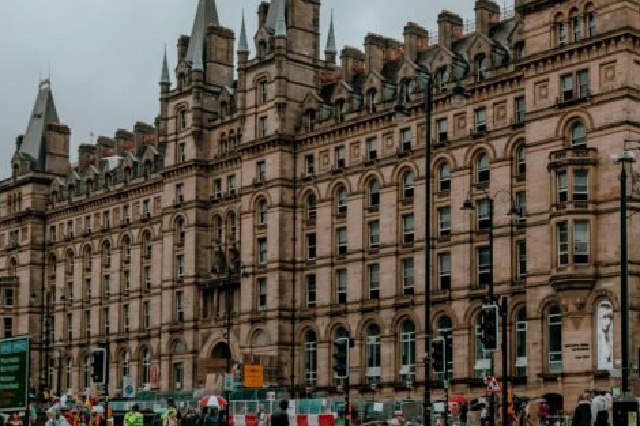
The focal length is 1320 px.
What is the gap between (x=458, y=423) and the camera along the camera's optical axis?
62539 millimetres

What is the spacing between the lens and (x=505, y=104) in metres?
72.5

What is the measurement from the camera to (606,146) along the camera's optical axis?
211ft

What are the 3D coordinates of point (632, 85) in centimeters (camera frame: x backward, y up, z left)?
(-6395, 623, -1523)

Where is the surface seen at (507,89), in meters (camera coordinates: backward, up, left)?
(-72.40, 6.81, -10.30)

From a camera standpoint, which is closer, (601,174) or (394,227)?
(601,174)

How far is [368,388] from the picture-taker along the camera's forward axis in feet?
258

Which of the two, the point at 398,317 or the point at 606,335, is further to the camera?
the point at 398,317

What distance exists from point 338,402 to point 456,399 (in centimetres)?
624

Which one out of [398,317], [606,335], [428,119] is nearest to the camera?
[428,119]

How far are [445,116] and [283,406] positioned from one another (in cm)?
3754

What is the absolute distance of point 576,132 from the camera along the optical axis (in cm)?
6666

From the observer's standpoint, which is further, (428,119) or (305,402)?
(305,402)

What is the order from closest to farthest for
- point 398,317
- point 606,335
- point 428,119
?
point 428,119, point 606,335, point 398,317

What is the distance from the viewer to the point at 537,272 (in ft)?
221

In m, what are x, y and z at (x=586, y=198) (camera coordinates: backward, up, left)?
(-65.07, 0.73, -13.15)

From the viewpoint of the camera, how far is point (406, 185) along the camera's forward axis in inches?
3100

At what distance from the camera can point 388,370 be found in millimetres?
77514

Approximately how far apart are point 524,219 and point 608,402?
29452 millimetres

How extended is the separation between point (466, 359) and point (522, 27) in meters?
18.4

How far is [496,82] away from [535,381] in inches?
666

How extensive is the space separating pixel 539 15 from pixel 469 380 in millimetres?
19938

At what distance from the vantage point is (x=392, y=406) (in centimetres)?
6847
